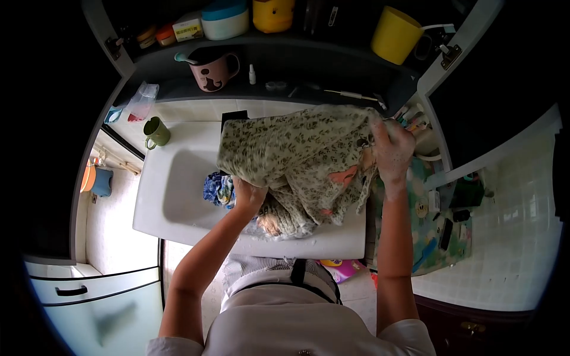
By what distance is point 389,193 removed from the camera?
268 mm

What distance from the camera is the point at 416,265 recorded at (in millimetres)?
584

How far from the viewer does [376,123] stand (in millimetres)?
216

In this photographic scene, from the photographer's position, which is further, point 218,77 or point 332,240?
point 332,240

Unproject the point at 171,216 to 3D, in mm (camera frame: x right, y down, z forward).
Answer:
(-439, 149, 557)

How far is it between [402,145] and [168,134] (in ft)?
2.576

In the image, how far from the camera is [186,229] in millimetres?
565

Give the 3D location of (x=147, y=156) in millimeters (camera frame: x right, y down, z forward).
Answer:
(-596, -82, 584)

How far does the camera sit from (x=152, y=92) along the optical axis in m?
0.363

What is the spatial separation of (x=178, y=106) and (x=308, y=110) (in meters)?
0.560

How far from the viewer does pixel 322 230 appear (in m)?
0.580

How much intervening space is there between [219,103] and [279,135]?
1.435 feet

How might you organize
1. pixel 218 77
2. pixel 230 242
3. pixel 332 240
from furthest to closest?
1. pixel 332 240
2. pixel 218 77
3. pixel 230 242

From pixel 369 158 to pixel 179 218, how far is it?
2.107 feet

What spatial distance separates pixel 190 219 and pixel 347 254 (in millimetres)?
578

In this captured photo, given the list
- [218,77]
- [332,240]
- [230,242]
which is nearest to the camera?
[230,242]

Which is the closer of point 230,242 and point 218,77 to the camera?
point 230,242

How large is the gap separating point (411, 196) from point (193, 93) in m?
0.887

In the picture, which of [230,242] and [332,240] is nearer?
[230,242]

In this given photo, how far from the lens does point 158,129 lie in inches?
21.16

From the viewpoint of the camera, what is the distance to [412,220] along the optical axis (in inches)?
25.34

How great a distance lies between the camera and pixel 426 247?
60.7 centimetres

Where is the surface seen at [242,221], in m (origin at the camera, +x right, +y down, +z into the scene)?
(-0.084, 0.080, 0.309)
